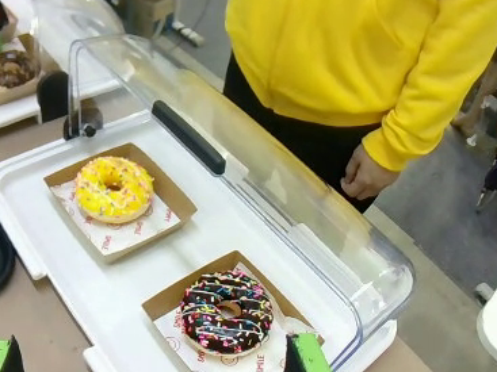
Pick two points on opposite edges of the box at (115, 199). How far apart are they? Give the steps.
Actual size: about 13.1 cm
Endpoints: (72, 223), (164, 174)
Size in pixels = sqrt((164 - 72)^2 + (223 - 174)^2) = 104 px
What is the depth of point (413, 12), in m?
0.507
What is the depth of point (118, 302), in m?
0.507
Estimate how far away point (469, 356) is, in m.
1.317
